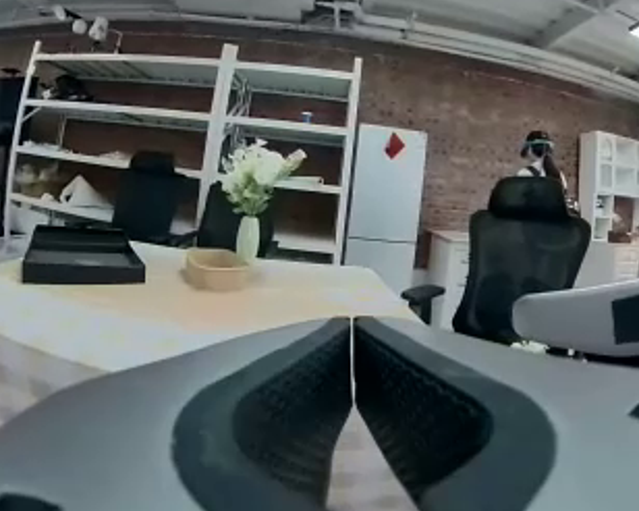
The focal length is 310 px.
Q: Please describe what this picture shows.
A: The picture shows a wide-angle view past a pair of gripper jaws toward a light-coloured table holding a black tray-like object, a tan basket and a vase of white flowers, with shelving, office chairs, a refrigerator-like white cabinet and a person before a brick wall in the background.
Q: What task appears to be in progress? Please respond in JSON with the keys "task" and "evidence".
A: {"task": "unclear; possibly a tabletop manipulation task that has not yet begun or is between steps", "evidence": "the gripper jaws appear closed at the tips with no object visibly held, and a table with several items stands ahead"}
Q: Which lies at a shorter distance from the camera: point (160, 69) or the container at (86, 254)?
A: The container at (86, 254).
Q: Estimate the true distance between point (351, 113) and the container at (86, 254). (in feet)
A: About 6.1 ft.
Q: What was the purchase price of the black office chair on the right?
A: The price of the chair cannot be determined from the photo.
